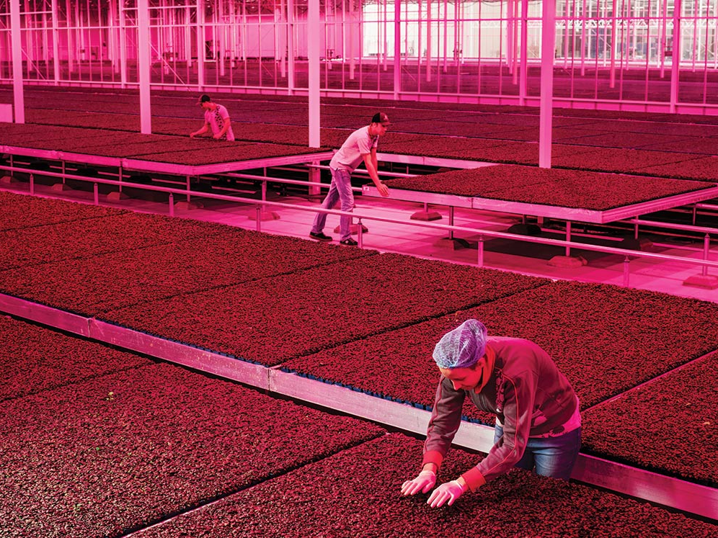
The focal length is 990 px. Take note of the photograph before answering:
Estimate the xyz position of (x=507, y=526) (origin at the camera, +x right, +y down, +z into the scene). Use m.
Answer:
(0.59, 1.02, 3.93)

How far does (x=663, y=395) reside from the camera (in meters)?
5.58

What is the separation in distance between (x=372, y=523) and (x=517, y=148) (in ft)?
40.0

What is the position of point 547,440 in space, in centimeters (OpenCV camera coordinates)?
(82, 75, 431)

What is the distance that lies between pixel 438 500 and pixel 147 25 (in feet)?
49.1

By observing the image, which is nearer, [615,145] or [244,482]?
[244,482]

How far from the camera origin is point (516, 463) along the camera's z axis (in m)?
4.15

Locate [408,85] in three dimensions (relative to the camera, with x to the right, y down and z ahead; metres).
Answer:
(1.78, -6.62, 35.79)

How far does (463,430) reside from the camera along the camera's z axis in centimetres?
509

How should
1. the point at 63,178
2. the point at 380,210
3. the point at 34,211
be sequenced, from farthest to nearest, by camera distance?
the point at 63,178
the point at 380,210
the point at 34,211

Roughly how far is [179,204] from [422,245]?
4315 mm

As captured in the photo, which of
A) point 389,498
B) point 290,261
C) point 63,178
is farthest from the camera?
point 63,178

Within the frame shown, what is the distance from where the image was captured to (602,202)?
10.4 meters

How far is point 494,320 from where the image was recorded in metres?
7.15

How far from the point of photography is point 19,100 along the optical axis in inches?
822

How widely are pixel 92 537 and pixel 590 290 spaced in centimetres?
517

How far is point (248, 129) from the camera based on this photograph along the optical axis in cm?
1876

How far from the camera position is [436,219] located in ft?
45.6

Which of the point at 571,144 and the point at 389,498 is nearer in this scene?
the point at 389,498

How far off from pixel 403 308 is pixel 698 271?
4.72 m

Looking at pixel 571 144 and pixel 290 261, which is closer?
pixel 290 261

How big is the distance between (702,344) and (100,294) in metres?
4.46

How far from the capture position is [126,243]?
996 cm
